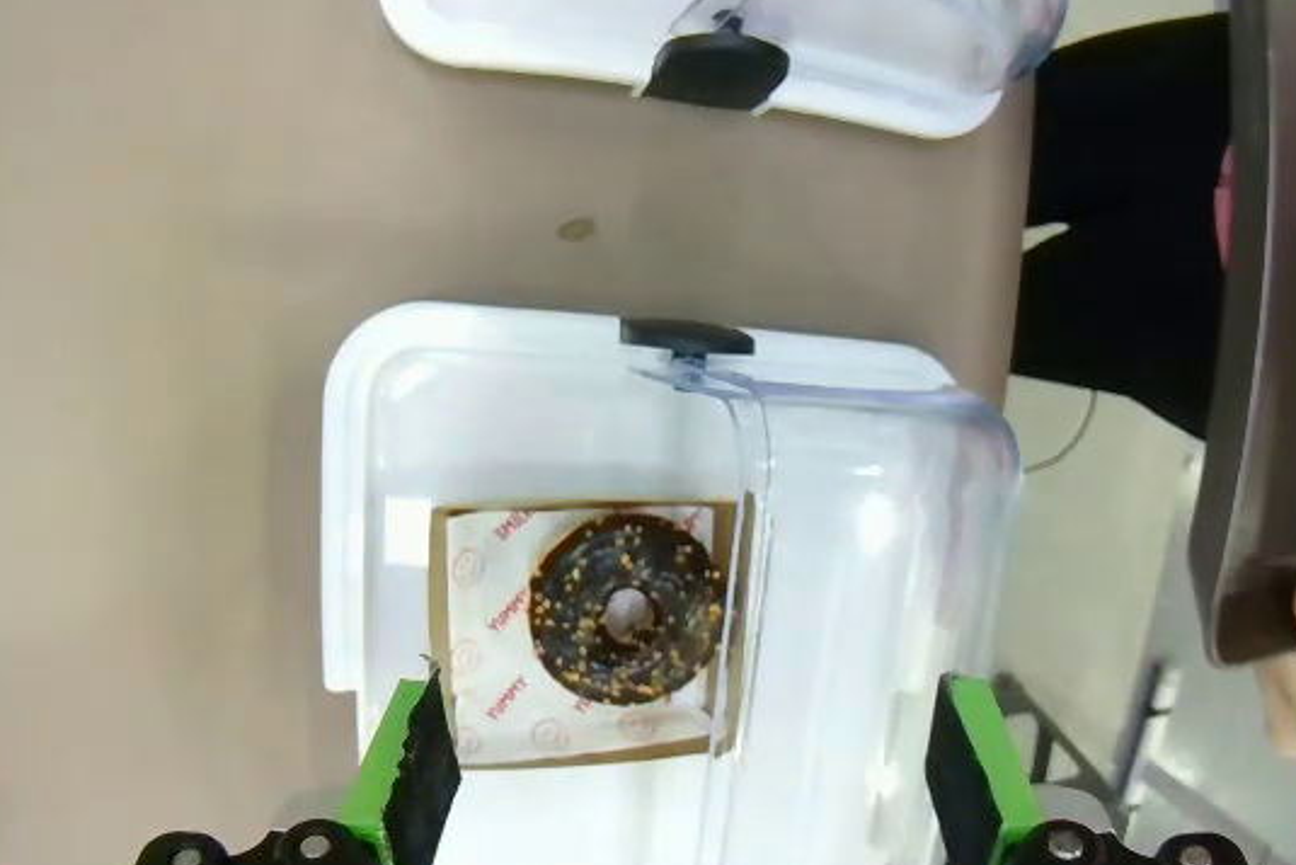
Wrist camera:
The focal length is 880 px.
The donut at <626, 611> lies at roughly 15.9 inches from the camera.
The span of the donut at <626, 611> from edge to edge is 3.5 inches.
